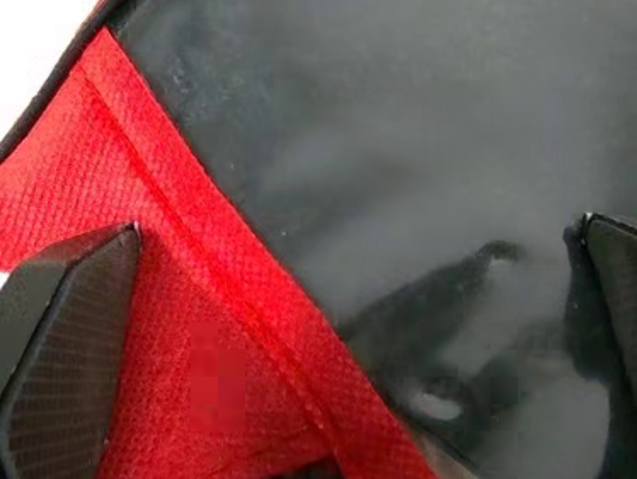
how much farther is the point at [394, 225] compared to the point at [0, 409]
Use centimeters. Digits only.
4.4
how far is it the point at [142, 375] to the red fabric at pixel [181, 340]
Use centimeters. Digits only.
0.7
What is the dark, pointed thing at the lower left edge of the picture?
A gripper finger
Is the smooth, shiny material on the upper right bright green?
No, it's dark grey.
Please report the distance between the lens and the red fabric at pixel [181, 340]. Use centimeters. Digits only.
9.8
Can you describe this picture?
A close-up from between two dark gripper fingers shows textured red fabric with a stitched seam beside a shiny, dark grey sheet-like surface.
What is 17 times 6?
102
